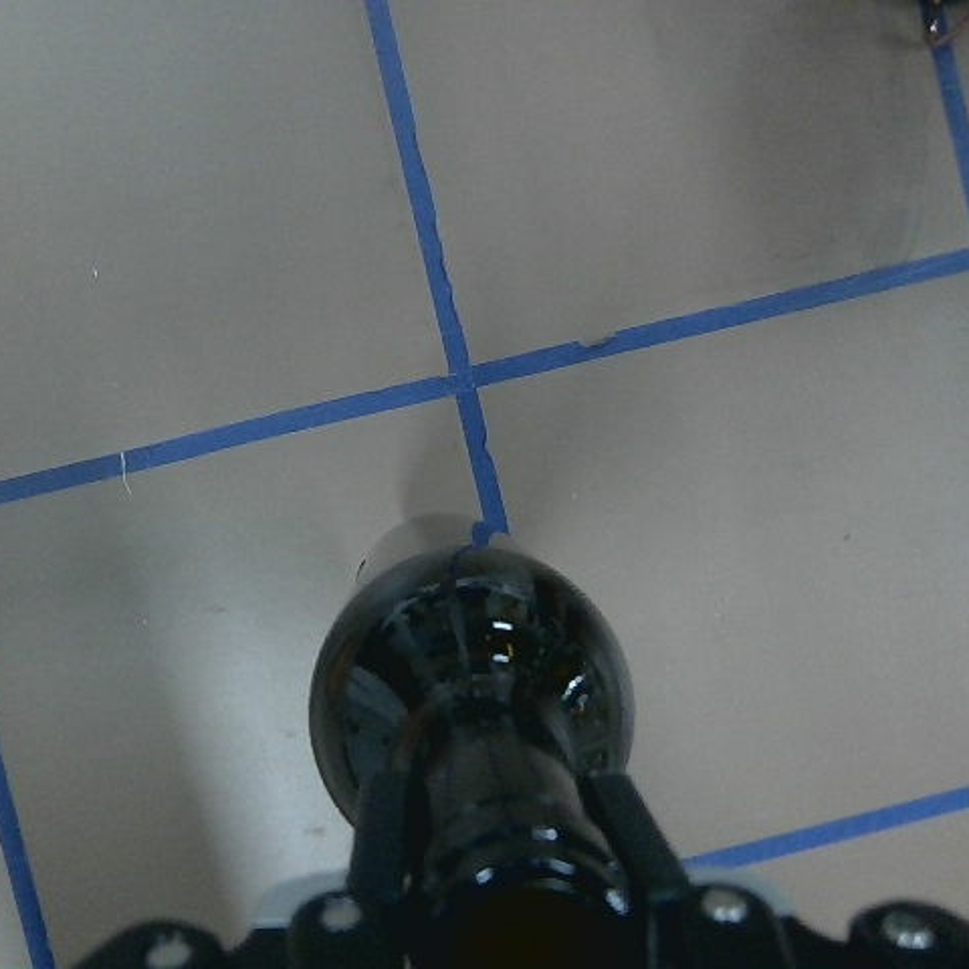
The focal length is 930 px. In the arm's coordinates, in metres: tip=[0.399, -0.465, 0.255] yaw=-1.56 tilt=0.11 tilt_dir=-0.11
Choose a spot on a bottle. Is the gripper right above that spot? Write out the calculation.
Bottle: at (475, 689)
Where the gripper would land: (499, 829)
Offset right in the picture: about -0.003 m
Offset up in the picture: about 0.020 m
Picture right, in the arm's axes = (cos(yaw), sin(yaw)) = (cos(-1.56), sin(-1.56)) = (0.011, -1.000)
Picture up, in the arm's axes = (-sin(yaw), cos(yaw)) = (1.000, 0.011)
Move = offset right * picture right + offset up * picture up = -0.003 * (0.011, -1.000) + 0.020 * (1.000, 0.011) = (0.020, 0.003) m
Goal = tip + move = (0.399, -0.465) + (0.020, 0.003) = (0.419, -0.462) m
Length of the move = sqrt(0.020^2 + 0.003^2) = 0.02022 m
Lined up (within 0.02 m)? 0.02022 >= 0.02, so no
